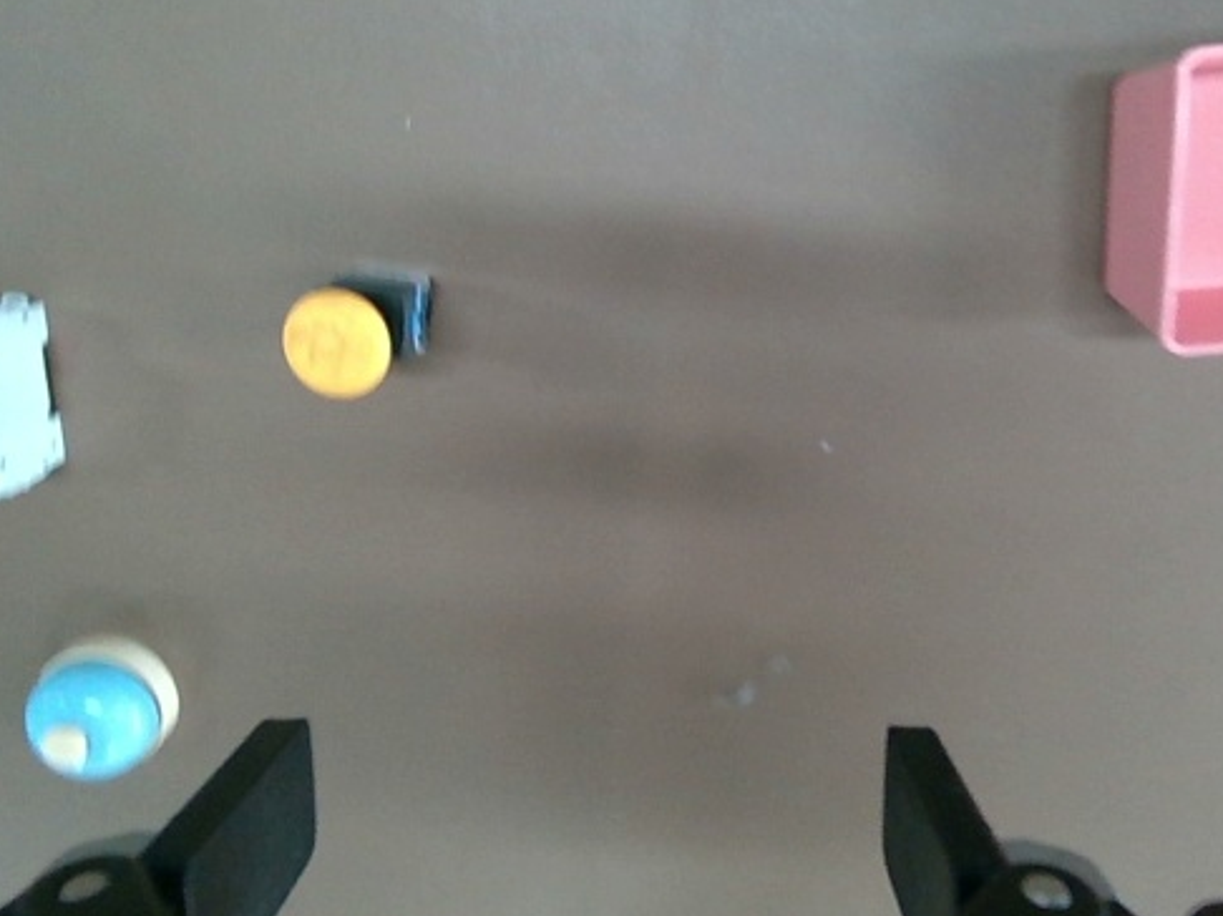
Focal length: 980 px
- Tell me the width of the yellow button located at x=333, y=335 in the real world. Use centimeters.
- 4.0 centimeters
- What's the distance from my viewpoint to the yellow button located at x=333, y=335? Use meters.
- 0.354 meters
